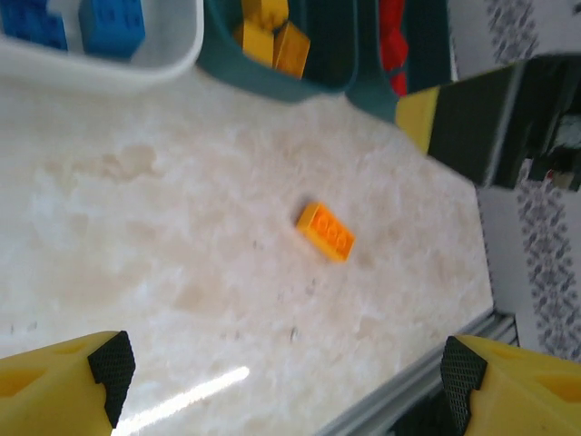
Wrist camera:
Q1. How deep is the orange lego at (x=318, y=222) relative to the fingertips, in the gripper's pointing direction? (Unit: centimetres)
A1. 25.0 cm

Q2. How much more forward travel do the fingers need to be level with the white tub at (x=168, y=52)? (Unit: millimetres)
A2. 221 mm

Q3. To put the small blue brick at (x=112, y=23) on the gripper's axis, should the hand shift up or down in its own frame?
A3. up

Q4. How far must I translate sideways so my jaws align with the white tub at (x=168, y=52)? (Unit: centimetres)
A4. left: 8.8 cm

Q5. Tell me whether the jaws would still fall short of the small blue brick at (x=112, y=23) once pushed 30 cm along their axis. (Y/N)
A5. N

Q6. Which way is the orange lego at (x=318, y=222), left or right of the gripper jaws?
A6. right

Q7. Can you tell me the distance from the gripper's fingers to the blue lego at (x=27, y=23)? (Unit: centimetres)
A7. 25.4 cm

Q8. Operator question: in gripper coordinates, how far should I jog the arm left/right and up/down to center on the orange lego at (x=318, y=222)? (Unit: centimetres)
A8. right: 3.1 cm, down: 8.6 cm

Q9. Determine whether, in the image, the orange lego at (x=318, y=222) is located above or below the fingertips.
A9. above

